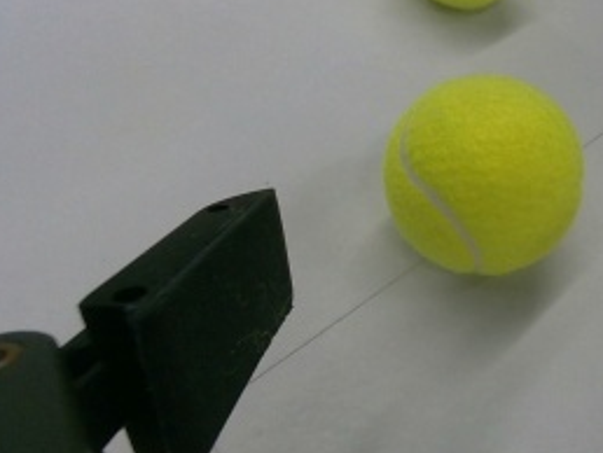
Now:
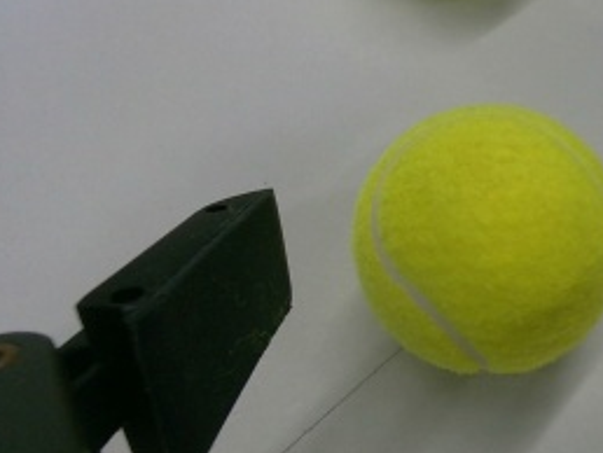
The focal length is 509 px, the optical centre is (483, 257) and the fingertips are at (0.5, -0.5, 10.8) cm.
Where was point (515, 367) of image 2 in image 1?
[500, 268]
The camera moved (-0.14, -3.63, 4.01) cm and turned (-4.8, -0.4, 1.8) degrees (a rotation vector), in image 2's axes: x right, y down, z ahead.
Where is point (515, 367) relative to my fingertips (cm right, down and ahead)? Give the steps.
Same point in image 1: (500, 268)
Lens distortion: small
With the camera's turn undone = (500, 268) rotated by (4.8, 0.4, -1.8) degrees = (503, 225)
Disparity in y = 225 − 367 = -142 px
Pixels from centre = 225 − 257 = -32 px
Depth = (focal length × move down − pixels from centre × move ahead) ÷ disparity = (509 × (-3.63) − (-32) × 4.01) ÷ (-142) = (-1847.67 − (-128.32)) ÷ (-142) = -1719.35 ÷ (-142) = 12.1 cm
Right of the camera = (x − centre x) × depth ÷ focal length = (515 − 483) × 12.1 ÷ 509 = 0.8 cm
Down from the camera = (y − centre y) × depth ÷ focal length = (367 − 257) × 12.1 ÷ 509 = 2.6 cm
From the fingertips = (right, down, depth) − fingertips = (0.8, 2.6, 12.1) − (0.5, -0.5, 10.8) = (0.3, 3.1, 1.3) cm
Between the fingers? no
